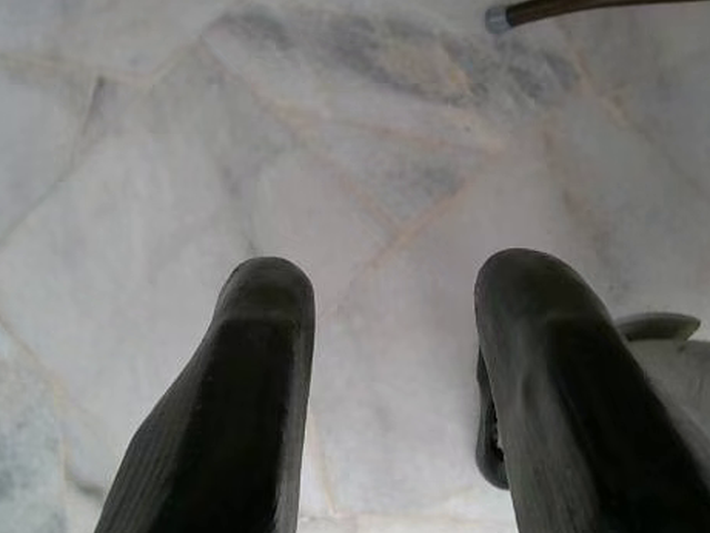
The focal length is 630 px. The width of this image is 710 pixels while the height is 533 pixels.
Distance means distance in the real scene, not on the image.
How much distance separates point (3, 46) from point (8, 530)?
514 millimetres

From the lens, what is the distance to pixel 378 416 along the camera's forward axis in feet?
2.067

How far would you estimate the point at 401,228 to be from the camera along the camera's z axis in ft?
2.051

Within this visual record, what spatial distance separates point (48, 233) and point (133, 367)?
6.61 inches

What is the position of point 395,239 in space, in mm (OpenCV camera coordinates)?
(39, -28, 626)

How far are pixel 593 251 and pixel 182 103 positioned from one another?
0.441 m

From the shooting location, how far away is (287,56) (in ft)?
2.094

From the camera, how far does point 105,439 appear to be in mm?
654

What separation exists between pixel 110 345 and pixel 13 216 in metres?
0.173

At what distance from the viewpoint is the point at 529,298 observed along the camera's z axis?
84 millimetres

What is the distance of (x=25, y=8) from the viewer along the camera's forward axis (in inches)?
26.25

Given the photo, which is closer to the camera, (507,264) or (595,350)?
(595,350)

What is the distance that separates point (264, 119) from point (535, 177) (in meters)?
0.279

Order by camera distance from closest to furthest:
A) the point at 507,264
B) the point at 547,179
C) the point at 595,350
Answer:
the point at 595,350 → the point at 507,264 → the point at 547,179

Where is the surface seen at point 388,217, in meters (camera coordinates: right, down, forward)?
(0.033, -0.050, 0.627)

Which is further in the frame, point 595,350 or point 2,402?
point 2,402

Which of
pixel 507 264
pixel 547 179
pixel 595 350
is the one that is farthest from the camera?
pixel 547 179

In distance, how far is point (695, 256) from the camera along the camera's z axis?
0.601 meters

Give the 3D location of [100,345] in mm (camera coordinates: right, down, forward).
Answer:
(-266, 82, 655)

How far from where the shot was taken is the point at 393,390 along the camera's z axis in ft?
2.059

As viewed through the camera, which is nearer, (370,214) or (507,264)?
(507,264)

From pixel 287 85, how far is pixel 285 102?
0.69 inches

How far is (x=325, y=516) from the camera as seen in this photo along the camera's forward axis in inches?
25.18
